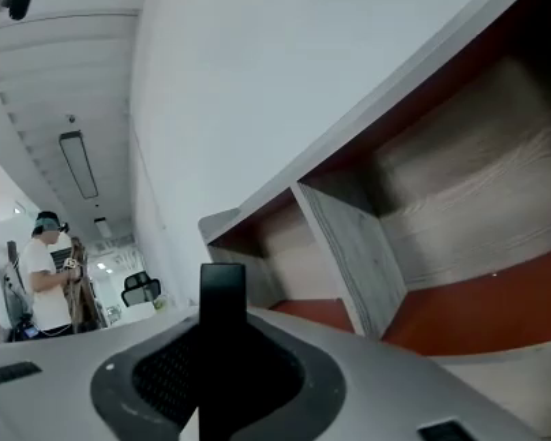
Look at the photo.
Input: Which is the far one, the point at (x=59, y=78) or the point at (x=40, y=149)?
Output: The point at (x=40, y=149), it's more distant.
Input: Check: the point at (x=254, y=10) nearer than 30 inches to camera?
Output: yes
Input: Please report the distance between the lens and the point at (x=107, y=126).
Output: I'd estimate 58.8 inches.
